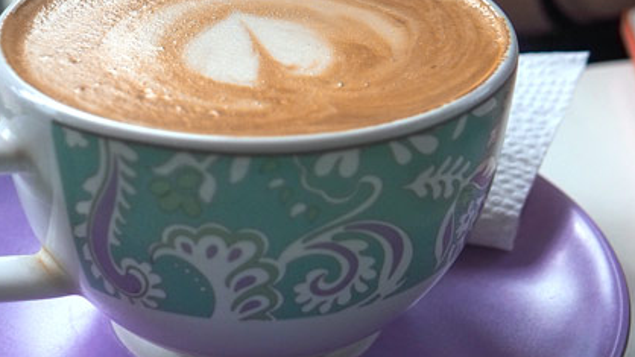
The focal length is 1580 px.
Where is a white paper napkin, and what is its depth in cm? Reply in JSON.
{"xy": [526, 142], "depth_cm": 36.6}
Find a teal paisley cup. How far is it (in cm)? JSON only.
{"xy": [221, 181], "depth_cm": 27.3}
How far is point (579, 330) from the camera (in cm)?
31.3
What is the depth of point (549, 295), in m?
0.325
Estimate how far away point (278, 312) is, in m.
0.288
